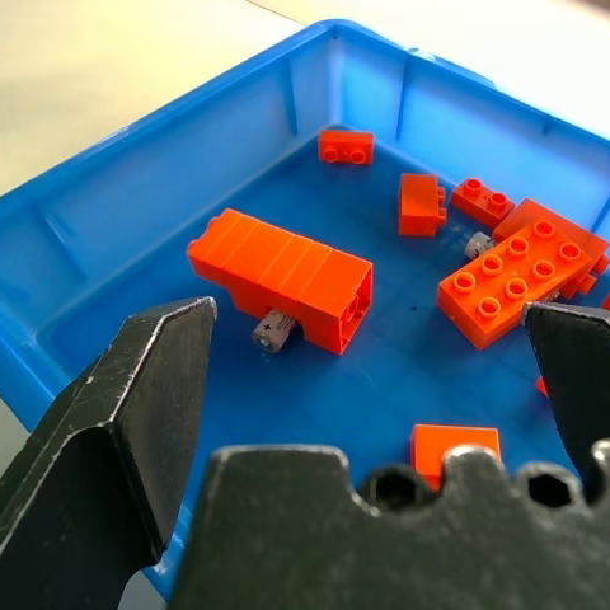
Suppose a hand passes sideways just in front of the lens, blocking the long brick at column 285, row 272 earlier than the flat studded brick at column 520, row 284. From which side, right or left, did it enter?
left
From the viewpoint of someone facing the lens, which side is the flat studded brick at column 520, row 284 on when compared to the batteries at column 272, row 333, left or right?
left
